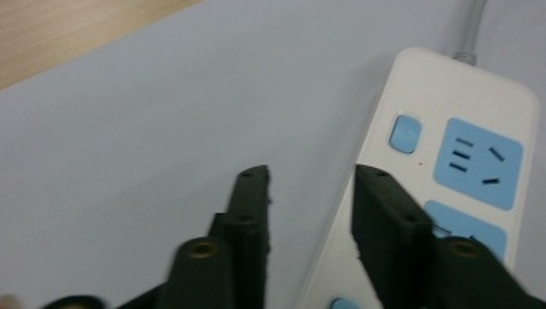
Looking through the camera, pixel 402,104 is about 6 in away.
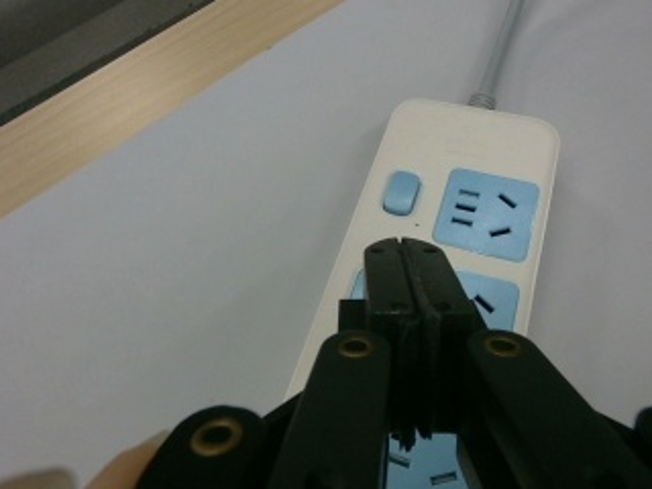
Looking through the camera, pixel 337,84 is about 10 in away.
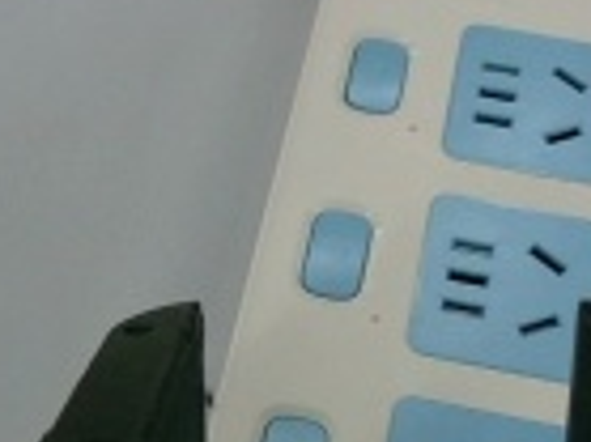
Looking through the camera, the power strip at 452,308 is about 7 in away.
